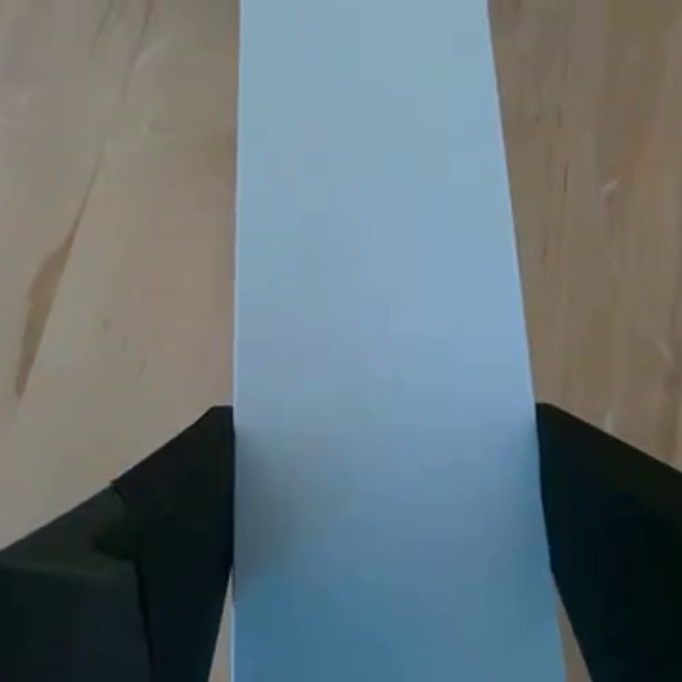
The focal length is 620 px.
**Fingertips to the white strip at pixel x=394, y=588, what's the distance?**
1.1 in

